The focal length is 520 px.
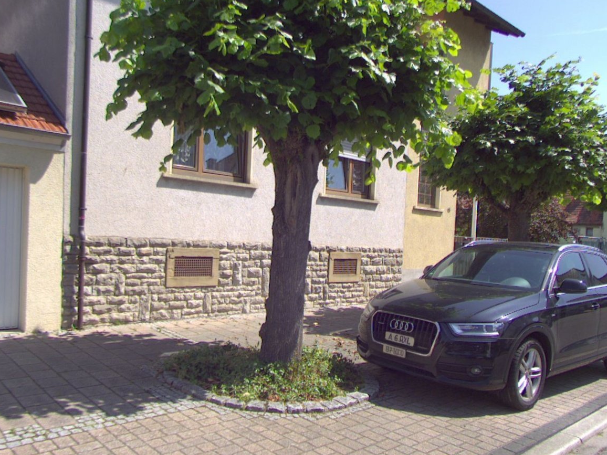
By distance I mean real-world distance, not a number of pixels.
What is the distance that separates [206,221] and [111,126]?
6.98 ft

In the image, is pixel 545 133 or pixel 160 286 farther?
pixel 545 133

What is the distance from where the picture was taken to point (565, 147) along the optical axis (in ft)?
27.8

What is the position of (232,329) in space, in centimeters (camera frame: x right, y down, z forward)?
(-107, 148, 772)

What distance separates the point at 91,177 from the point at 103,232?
0.77m

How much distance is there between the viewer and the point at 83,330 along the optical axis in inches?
274

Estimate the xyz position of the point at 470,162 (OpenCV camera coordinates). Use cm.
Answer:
(275, -103, 895)

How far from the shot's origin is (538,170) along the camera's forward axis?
29.5 ft

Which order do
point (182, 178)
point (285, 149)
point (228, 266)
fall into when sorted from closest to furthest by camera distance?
point (285, 149), point (182, 178), point (228, 266)

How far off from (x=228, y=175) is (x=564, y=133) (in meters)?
5.54

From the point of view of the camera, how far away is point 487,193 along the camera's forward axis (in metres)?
10.0

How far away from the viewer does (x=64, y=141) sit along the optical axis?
274 inches

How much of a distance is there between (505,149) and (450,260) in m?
2.99

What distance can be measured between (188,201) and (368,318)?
13.3 ft

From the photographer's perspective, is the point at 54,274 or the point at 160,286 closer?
the point at 54,274

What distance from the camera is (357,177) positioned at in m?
12.1

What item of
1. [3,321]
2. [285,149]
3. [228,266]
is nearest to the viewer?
[285,149]

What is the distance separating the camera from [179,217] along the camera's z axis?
8.31 meters

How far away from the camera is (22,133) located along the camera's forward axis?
657cm

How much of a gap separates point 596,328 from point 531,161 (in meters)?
3.42

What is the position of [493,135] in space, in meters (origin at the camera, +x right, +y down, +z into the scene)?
(3.01, -1.42, 8.68)

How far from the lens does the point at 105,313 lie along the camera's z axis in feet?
24.2

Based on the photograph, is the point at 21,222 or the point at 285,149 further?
the point at 21,222
